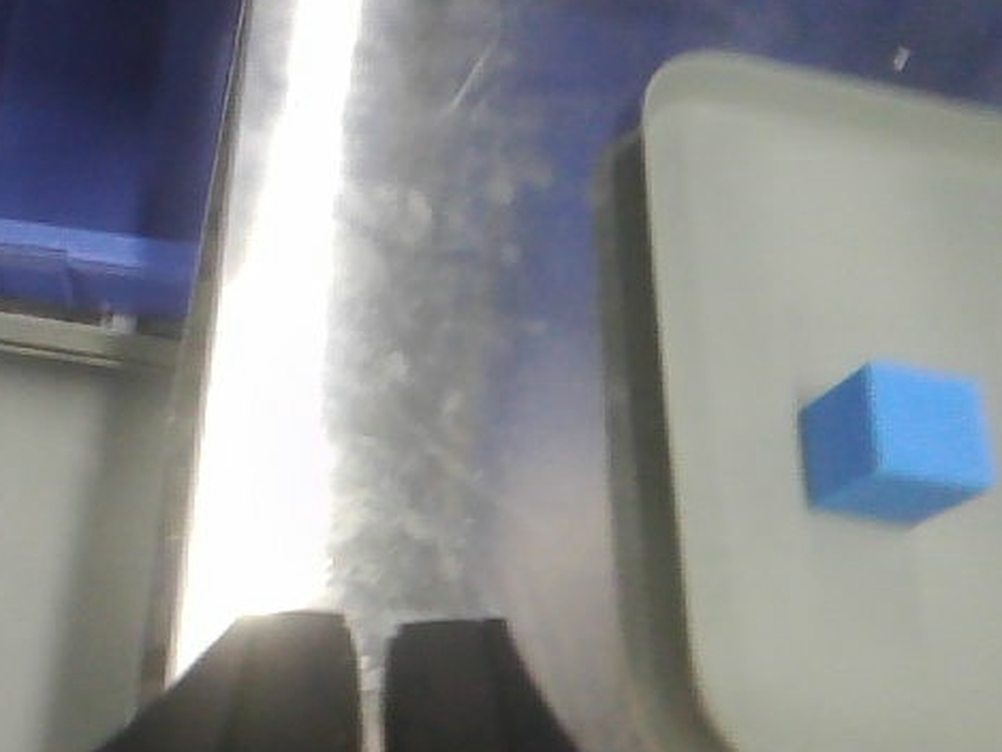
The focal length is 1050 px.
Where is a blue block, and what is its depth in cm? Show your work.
Position in the image: (896, 441)
Opposite edges: (888, 365), (905, 522)
Size in pixels = sqrt((905 - 888)**2 + (522 - 365)**2) = 158 px
Actual size ~ 4.8 cm
Distance from the camera = focal length * actual size / size in pixels = 1050 * 4.8 / 158 = 31.9 cm
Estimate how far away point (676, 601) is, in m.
0.308
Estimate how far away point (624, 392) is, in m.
0.332
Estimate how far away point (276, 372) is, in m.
0.309
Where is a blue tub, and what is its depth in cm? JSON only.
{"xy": [73, 88], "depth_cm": 97.8}
